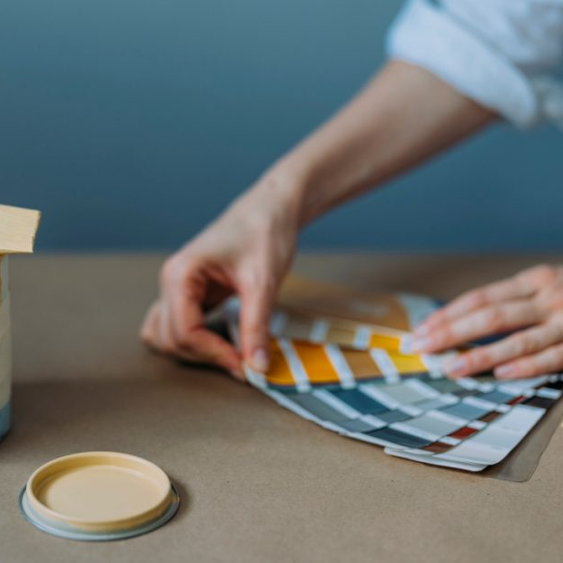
[INFO] longest side of the paint can lid: 91 mm
